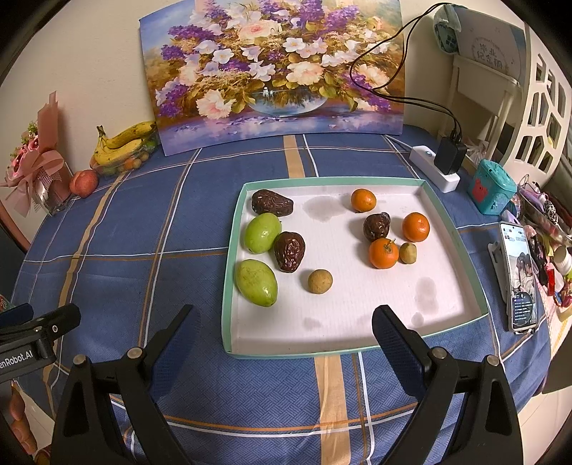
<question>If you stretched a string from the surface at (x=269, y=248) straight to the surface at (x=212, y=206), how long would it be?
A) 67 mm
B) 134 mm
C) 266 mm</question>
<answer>B) 134 mm</answer>
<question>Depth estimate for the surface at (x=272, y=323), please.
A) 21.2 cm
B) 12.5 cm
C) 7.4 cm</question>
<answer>A) 21.2 cm</answer>
